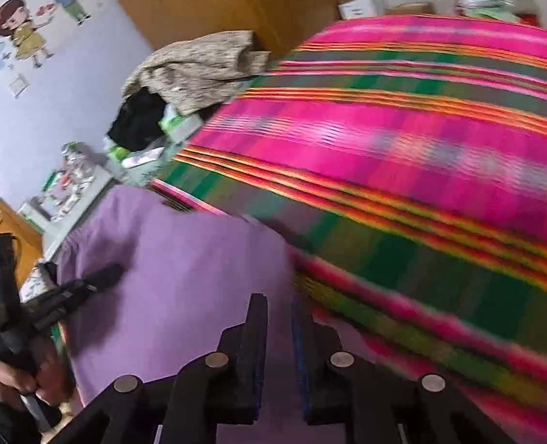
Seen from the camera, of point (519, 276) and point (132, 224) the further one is point (132, 224).
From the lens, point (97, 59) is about 1123 millimetres away.
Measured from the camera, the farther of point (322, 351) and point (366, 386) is point (322, 351).
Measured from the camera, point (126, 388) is 64 millimetres away.
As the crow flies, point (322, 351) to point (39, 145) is 1543 millimetres.
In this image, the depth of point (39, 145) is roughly 1055 millimetres.
